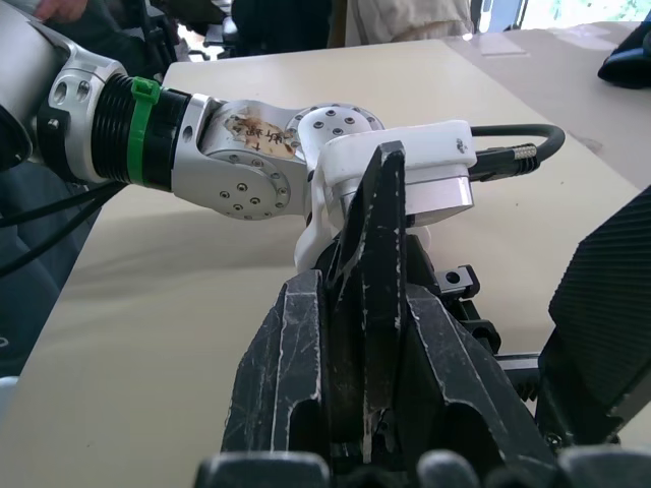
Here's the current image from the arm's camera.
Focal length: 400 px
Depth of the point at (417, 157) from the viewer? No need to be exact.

12cm.

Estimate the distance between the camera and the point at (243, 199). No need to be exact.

22cm.

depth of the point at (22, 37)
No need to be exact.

19cm.

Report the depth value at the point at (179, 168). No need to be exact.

21cm.

